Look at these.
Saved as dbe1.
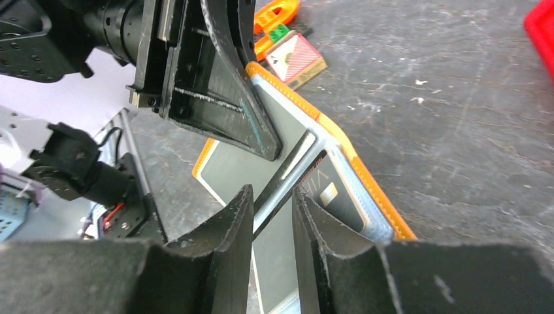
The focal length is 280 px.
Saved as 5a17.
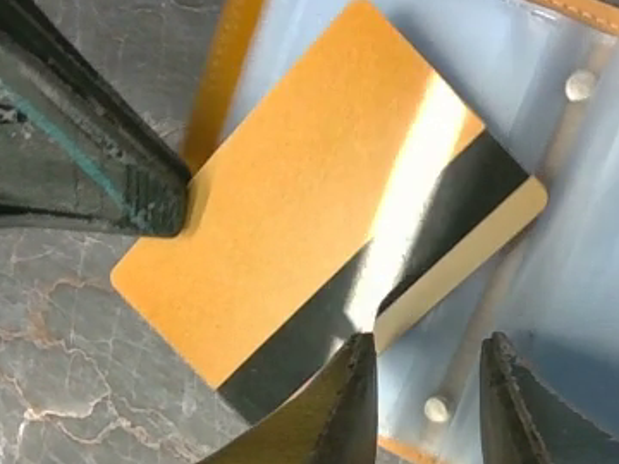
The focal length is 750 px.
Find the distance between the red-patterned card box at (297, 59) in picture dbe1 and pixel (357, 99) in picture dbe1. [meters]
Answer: 0.119
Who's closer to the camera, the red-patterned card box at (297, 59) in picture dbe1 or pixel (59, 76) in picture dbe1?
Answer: pixel (59, 76) in picture dbe1
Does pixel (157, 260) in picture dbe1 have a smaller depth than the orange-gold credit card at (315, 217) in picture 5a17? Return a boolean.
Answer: true
